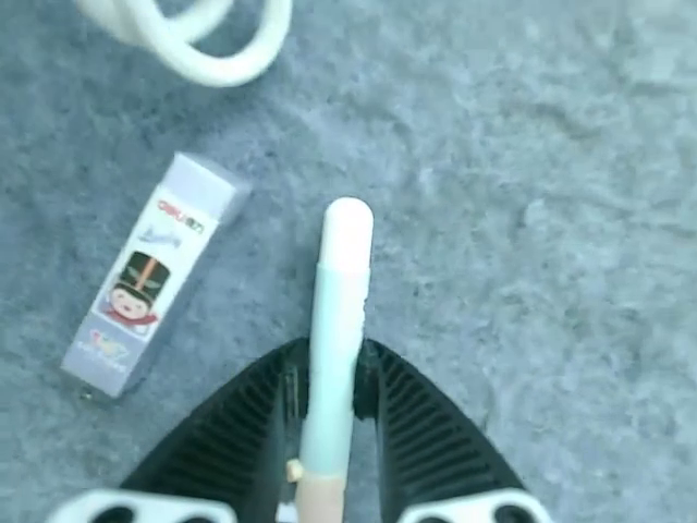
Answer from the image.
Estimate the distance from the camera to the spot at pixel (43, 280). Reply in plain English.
The camera is 127mm from the spot at pixel (43, 280).
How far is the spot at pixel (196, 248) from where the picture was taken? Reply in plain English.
Looks like 109mm.
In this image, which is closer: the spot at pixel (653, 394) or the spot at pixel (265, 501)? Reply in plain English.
The spot at pixel (265, 501) is the nearer one.
